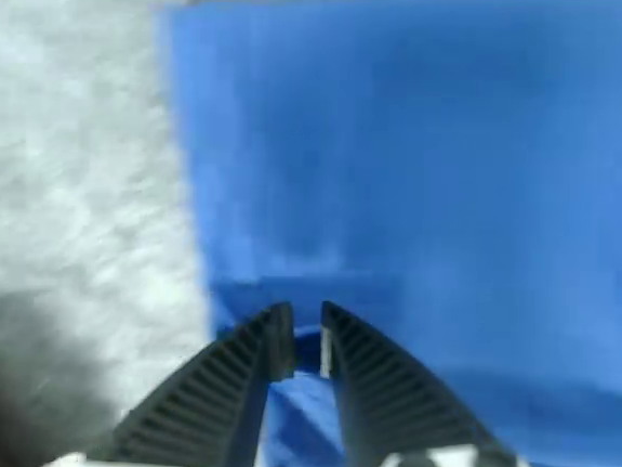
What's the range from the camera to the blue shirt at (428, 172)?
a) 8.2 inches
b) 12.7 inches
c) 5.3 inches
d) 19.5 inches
c
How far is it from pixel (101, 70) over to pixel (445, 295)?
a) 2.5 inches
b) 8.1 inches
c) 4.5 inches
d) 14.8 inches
c
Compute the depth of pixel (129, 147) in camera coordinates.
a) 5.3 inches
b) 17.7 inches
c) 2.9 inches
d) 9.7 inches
a
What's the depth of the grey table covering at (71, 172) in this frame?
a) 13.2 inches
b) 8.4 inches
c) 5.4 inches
c
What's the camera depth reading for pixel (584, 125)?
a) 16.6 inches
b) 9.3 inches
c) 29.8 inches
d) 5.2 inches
d
